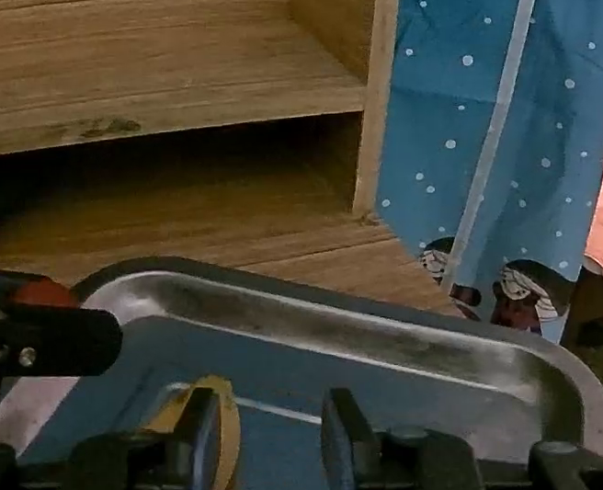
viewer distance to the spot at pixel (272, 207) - 336 mm
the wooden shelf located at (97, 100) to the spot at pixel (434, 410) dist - 185 mm
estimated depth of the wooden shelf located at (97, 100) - 277 mm
